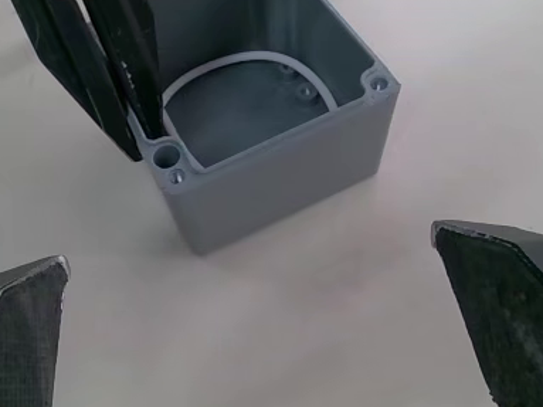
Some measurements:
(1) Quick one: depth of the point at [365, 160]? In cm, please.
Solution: about 17.8 cm
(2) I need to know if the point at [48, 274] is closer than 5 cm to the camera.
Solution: no
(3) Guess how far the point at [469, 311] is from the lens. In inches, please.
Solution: about 3.9 in
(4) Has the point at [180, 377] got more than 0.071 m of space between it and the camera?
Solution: yes
